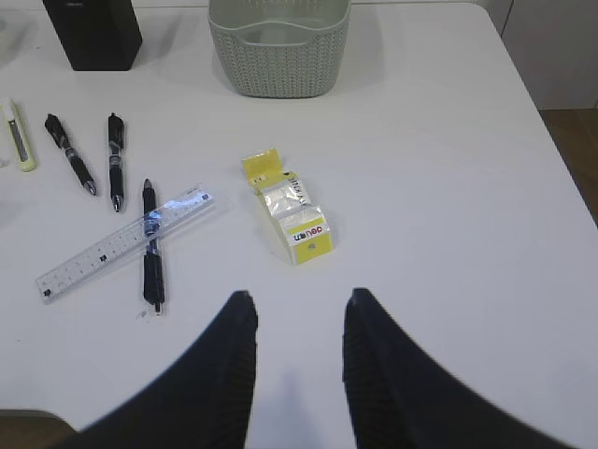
### Which one's further back, the spot at pixel <168, 351> or the spot at pixel <7, 218>?
the spot at pixel <7, 218>

### How far do you reckon the spot at pixel <71, 254> is from the spot at pixel <122, 212>?
5.7 cm

### Is the spot at pixel <59, 45> or the spot at pixel <572, 37> the nearer one?
the spot at pixel <59, 45>

### How much distance separates the camera from the spot at pixel <402, 239>?
40.8 cm

### Camera distance of the spot at pixel <71, 254>?
40.7 cm

### what's the real distance the spot at pixel <402, 239> to the spot at pixel <7, 218>
36.7 cm

### What's the camera depth reading for the spot at pixel <122, 212>?
43.6 cm

